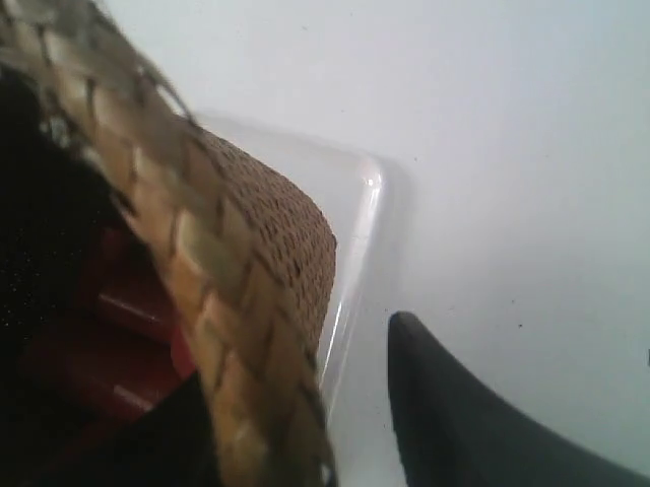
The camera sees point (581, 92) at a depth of forty-four centimetres.
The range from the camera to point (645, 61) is forty-six centimetres.
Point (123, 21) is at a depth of forty-three centimetres.
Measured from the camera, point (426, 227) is forty-one centimetres away.
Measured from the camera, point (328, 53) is forty-four centimetres away.
